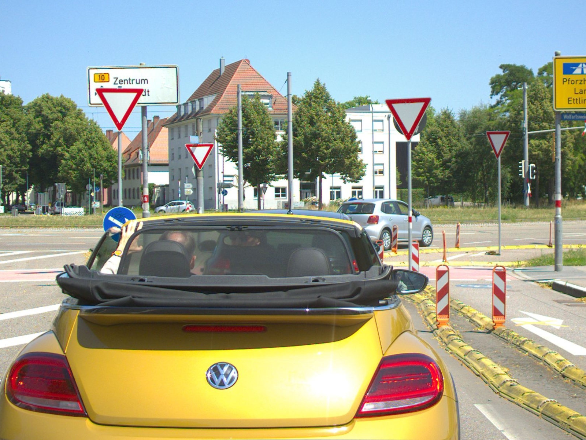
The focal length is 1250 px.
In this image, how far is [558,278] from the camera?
2413 cm

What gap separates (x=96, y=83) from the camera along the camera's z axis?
24947 millimetres

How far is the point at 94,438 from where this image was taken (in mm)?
4340

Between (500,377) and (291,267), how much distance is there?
4971mm

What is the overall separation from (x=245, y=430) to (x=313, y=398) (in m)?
0.27

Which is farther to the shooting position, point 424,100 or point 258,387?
point 424,100

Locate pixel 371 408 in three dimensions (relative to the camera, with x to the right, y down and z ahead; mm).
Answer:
(274, 653, 4378)

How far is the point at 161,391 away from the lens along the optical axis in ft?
14.3

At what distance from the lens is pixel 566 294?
2068 cm

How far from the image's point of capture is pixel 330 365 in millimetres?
4495

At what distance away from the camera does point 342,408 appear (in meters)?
4.39

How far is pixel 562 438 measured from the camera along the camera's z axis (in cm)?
810

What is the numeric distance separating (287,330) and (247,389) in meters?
0.25

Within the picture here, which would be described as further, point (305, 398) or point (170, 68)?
point (170, 68)

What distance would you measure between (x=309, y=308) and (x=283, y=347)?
297 mm

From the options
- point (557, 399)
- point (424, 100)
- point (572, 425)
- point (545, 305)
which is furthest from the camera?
point (424, 100)

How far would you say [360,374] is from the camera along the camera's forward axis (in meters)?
4.48

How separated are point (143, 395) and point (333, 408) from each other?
26.1 inches

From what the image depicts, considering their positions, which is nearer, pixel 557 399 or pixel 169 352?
pixel 169 352

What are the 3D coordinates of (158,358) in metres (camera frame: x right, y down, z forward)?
(-0.49, 0.49, 4.52)

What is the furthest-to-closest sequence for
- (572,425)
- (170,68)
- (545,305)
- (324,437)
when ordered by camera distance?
(170,68)
(545,305)
(572,425)
(324,437)

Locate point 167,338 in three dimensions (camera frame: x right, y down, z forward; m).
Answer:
(-0.45, 0.42, 4.51)

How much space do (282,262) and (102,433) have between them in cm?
163
